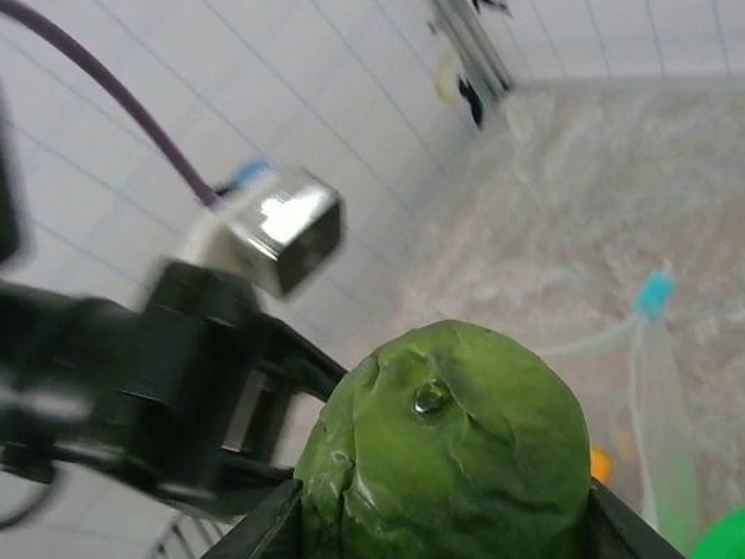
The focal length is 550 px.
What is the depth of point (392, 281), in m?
0.72
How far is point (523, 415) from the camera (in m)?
0.09
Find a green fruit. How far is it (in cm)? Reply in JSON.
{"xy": [442, 467], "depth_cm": 8.1}
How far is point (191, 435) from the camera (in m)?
0.17
